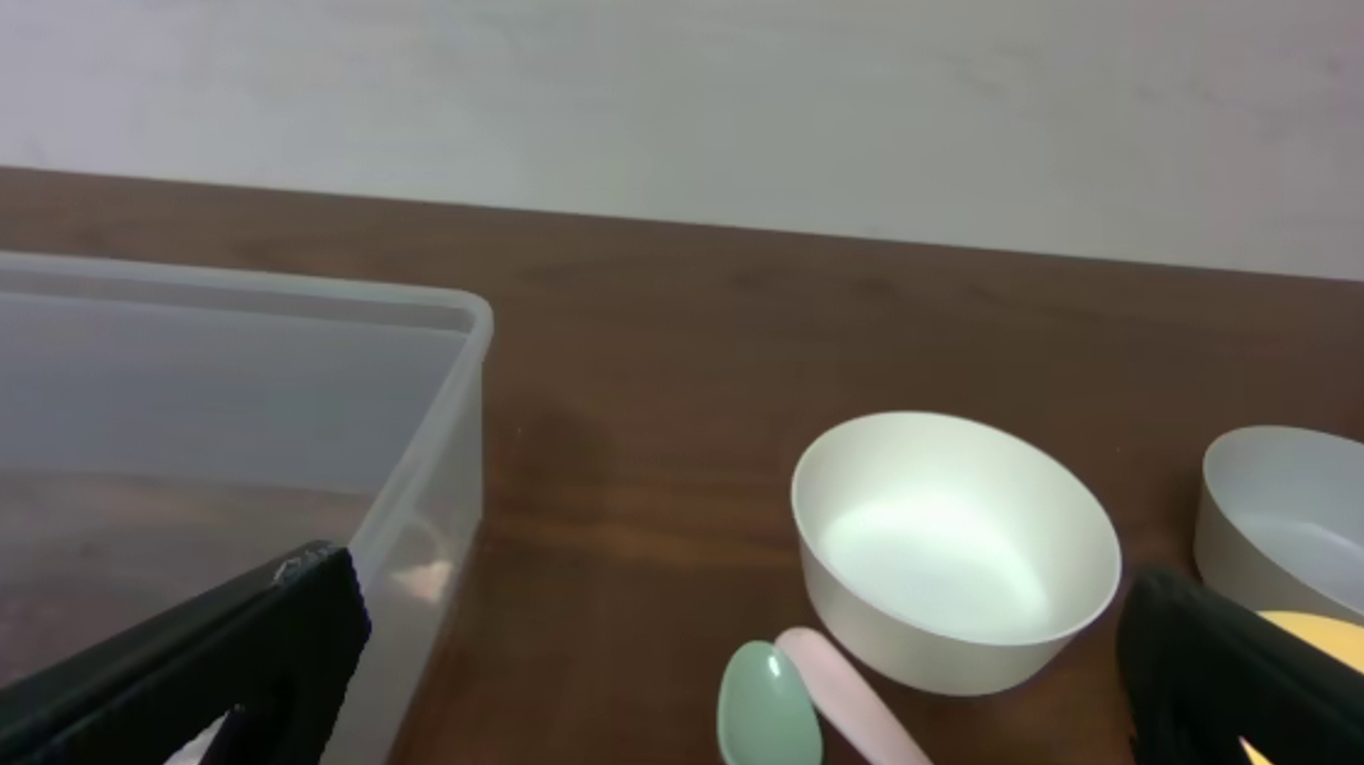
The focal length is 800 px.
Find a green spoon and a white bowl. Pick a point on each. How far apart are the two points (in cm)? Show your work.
Green spoon: pixel (771, 734), depth ≈ 25.7 cm
White bowl: pixel (961, 553), depth ≈ 33.9 cm
Difference in the image plane ≈ 9.3 cm
Depth difference = 33.9 - 25.7 = 8.2 cm
Straight-line distance = √(difference in the image plane² + depth difference²) = √(9.3² + 8.2²) = 12.4 cm
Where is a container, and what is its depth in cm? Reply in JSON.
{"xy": [211, 416], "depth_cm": 32.6}
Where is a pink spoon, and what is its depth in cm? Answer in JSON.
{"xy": [847, 700], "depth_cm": 27.0}
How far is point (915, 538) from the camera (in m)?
0.345
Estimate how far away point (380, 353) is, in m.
0.309
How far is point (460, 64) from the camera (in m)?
0.546
